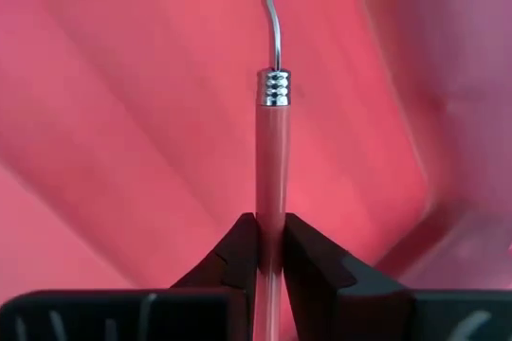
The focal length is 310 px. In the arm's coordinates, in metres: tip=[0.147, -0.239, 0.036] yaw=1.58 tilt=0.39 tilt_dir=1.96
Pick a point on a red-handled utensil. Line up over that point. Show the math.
Red-handled utensil: at (272, 162)
Where the gripper would land: (234, 193)
Offset right in the image ≈ -0.007 m, after correcting for the viewing angle (in raw pixels, the point is right of the landing spot)
Offset up in the image ≈ 0.025 m
Image right, in the arm's axes = (cos(yaw), sin(yaw)) = (cos(1.58), sin(1.58)) = (-0.009, 1.000)
Image up, in the arm's axes = (-sin(yaw), cos(yaw)) = (-1.000, -0.009)
Move = offset right * image right + offset up * image up = -0.007 * (-0.009, 1.000) + 0.025 * (-1.000, -0.009) = (-0.025, -0.007) m
New position = tip + move = (0.147, -0.239) + (-0.025, -0.007) = (0.122, -0.246) m
Distance to move = sqrt((-0.025)^2 + (-0.007)^2) = 0.026 m
Lined up to begin with (within 0.02 m)? 0.026 >= 0.02, so no
